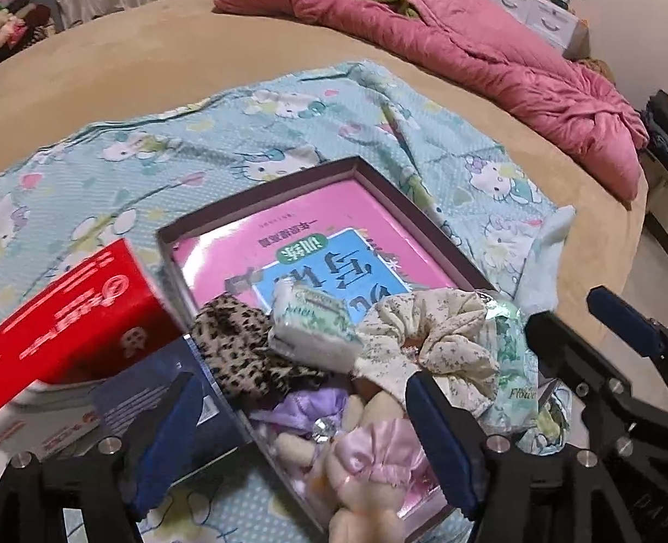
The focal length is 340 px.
- camera distance: pixel column 99, row 270 less than pixel column 491, row 105?
= yep
- camera distance: pixel column 415, row 228 less than pixel column 85, row 435?
= nope
- camera distance: pixel column 124, row 297 less than pixel column 591, row 211?
= yep
